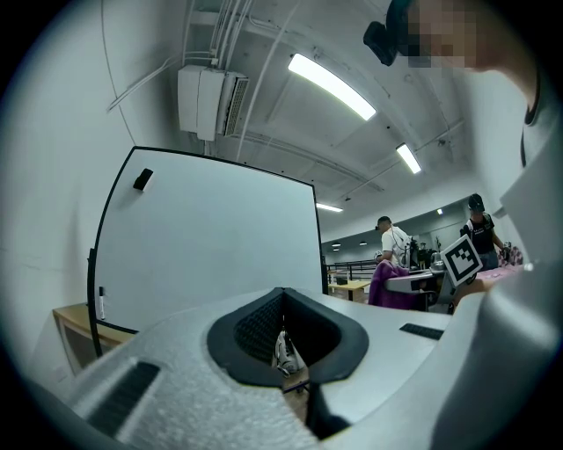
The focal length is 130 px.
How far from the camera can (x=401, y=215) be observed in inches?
127.66

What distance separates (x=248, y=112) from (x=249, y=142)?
3.147ft

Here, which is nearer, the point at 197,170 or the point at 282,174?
the point at 197,170

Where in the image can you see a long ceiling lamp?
(333, 86)

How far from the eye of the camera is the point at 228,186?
653 millimetres

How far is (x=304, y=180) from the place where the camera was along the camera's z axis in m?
3.927

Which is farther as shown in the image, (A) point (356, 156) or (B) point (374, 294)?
(A) point (356, 156)

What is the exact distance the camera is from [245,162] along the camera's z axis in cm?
312.5

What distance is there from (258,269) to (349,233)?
513.7 cm

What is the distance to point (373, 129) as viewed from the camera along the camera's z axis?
6.394ft

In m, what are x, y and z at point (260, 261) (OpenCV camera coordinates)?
(-0.096, 0.189, 0.623)

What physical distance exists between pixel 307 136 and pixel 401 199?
11.459 ft

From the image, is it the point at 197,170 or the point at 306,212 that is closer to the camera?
the point at 197,170

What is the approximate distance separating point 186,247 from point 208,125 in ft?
5.769

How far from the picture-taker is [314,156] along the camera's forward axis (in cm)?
266.2

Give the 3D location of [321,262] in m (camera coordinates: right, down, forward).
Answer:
(0.253, 0.247, 0.782)

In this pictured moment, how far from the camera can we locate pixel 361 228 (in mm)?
4483

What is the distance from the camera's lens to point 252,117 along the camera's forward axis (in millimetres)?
1879
